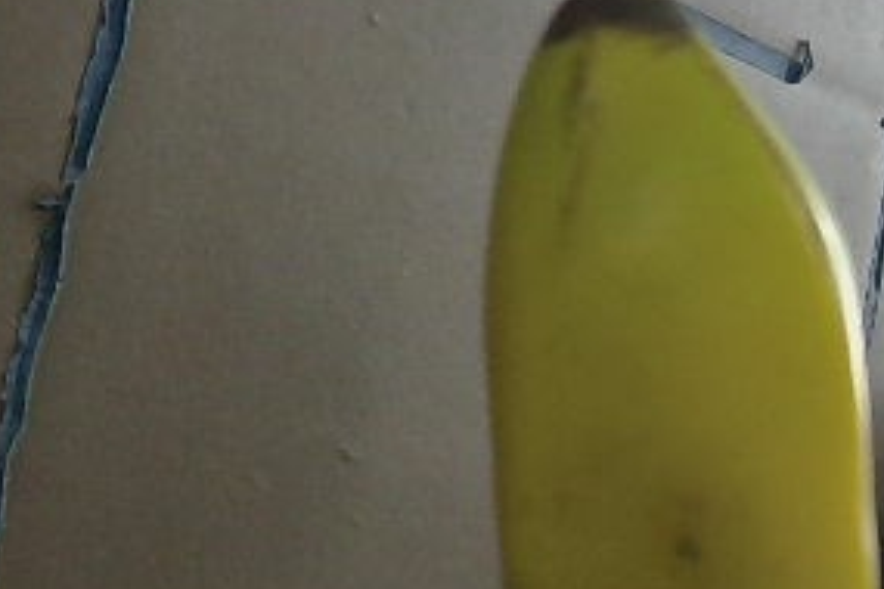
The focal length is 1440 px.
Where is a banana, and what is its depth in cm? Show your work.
Position in the image: (680, 407)
Edge pixels: (495, 431), (866, 407)
Apparent size = √((866 - 495)² + (431 - 407)²) = 372 px
Actual size ≈ 3.0 cm
Distance = focal length × actual size / apparent size = 1440 × 3.0 / 372 = 11.6 cm
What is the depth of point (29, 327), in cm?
34.3
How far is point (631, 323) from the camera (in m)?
0.112
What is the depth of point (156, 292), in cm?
36.8
